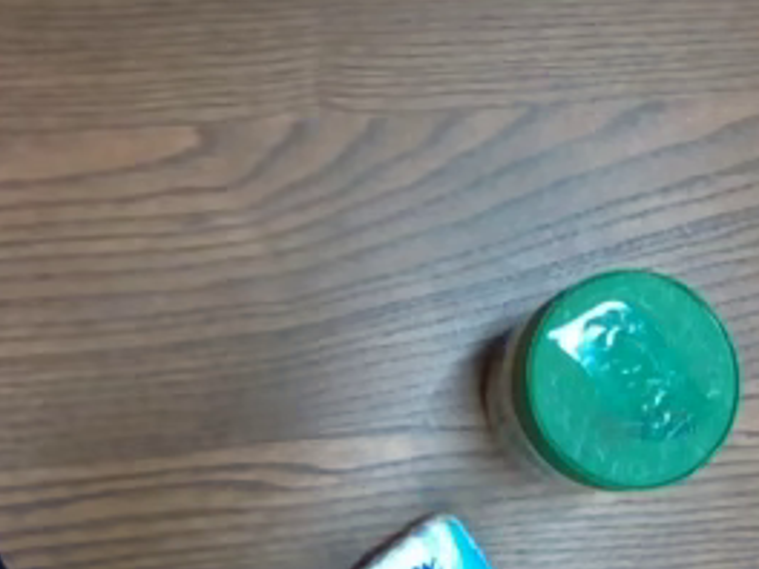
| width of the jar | 6.8 centimeters |
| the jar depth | 27.0 centimeters |
